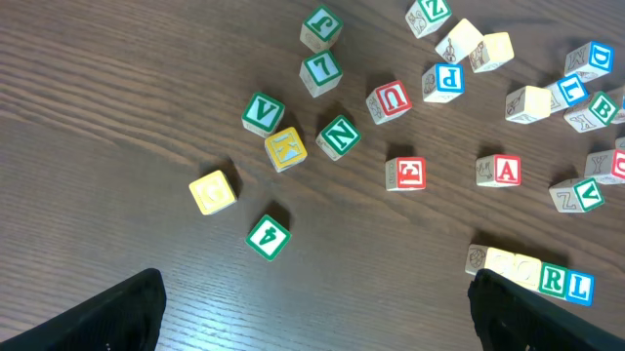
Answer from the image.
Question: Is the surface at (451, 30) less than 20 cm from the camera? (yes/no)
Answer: no

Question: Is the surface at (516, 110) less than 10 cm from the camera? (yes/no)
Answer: no

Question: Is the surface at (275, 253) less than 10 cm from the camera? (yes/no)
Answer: no

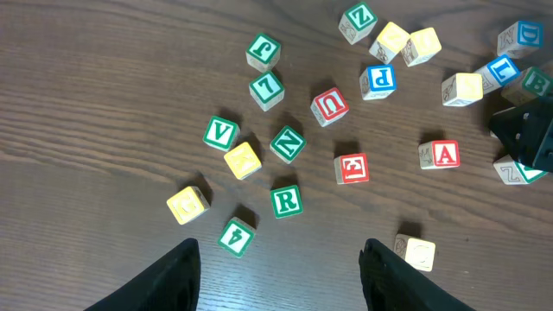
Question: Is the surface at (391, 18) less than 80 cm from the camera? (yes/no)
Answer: yes

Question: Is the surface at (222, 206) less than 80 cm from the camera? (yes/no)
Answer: yes

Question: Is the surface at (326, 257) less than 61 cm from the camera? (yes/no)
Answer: yes

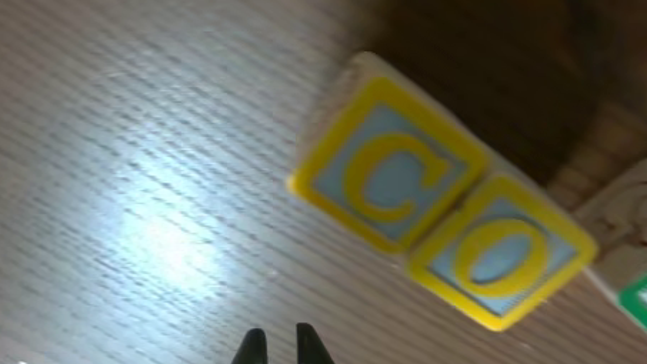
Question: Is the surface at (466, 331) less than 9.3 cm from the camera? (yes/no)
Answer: no

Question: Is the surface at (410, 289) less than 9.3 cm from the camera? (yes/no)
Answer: no

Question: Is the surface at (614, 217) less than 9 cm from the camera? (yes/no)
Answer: no

